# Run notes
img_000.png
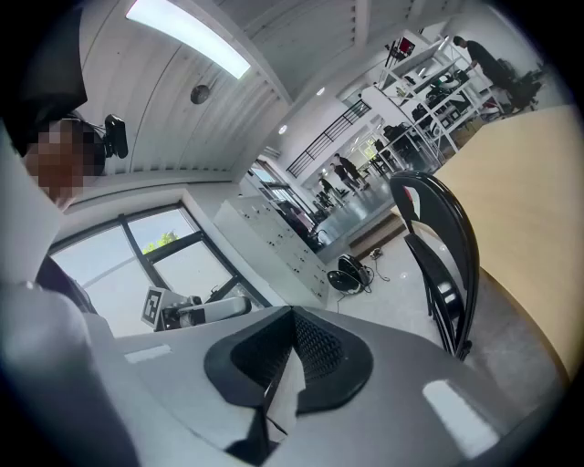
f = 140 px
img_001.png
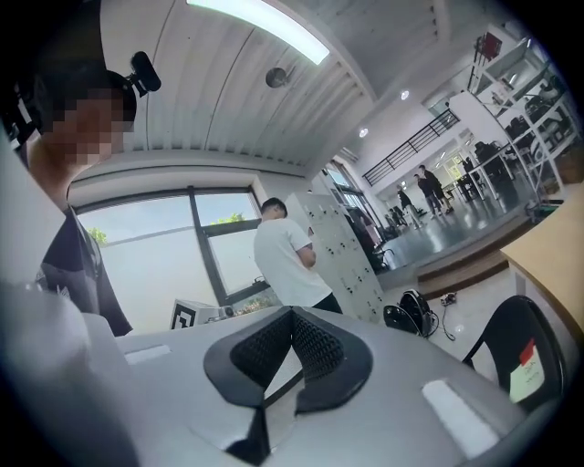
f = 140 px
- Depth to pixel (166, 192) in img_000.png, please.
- 1.42 m
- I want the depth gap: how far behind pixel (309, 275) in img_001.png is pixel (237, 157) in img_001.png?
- 0.86 m
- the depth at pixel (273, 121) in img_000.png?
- 2.02 m
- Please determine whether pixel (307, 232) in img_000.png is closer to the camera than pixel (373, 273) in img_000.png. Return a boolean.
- false
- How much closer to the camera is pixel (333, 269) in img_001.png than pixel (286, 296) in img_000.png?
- 0.43 m
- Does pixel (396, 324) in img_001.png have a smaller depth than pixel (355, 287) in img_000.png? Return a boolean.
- true
